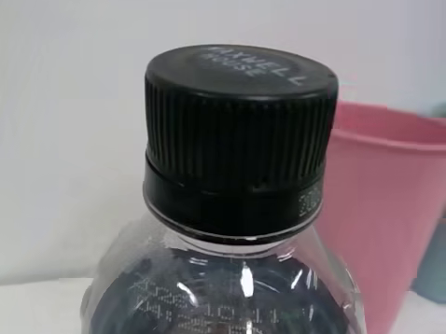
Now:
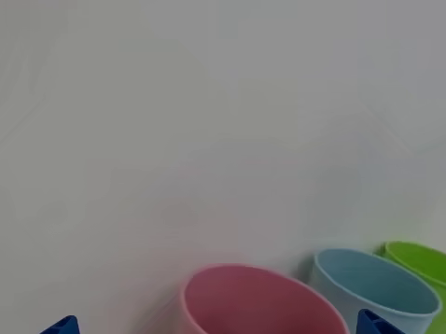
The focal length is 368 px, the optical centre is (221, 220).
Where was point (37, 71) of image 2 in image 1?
out of view
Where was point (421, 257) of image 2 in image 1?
out of view
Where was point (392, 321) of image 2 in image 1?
out of view
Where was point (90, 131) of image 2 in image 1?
out of view
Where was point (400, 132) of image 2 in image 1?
out of view
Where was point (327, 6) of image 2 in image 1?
out of view
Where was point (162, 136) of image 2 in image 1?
out of view
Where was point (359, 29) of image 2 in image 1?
out of view
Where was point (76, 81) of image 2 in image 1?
out of view
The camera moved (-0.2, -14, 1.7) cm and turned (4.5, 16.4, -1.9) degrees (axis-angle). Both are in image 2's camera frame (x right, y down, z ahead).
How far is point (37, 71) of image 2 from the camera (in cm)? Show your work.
Same point in image 1: out of view, so can't triangulate
Estimated depth ≈ 28.4 cm
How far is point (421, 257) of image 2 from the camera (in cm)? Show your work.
Same point in image 1: out of view, so can't triangulate
Estimated depth ≈ 64.3 cm
